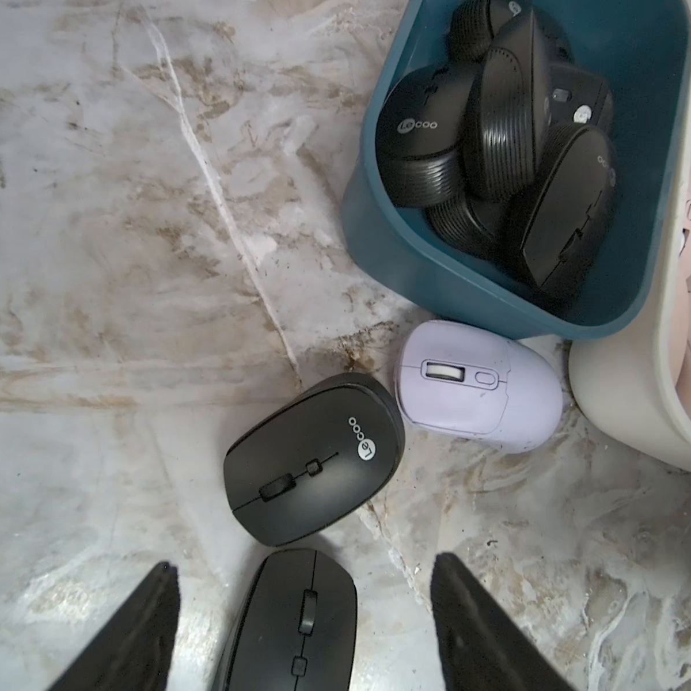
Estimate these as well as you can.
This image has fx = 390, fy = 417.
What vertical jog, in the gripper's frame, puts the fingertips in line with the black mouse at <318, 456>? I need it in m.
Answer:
down 0.032 metres
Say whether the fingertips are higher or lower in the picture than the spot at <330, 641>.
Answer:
higher
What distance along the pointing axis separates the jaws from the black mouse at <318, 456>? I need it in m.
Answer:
0.081 metres
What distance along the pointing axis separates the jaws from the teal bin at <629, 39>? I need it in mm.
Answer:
251 millimetres
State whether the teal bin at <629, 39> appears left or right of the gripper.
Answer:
right
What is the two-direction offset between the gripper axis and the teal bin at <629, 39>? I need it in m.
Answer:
right 0.215 metres, then up 0.148 metres
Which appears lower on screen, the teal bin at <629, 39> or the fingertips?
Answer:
the fingertips
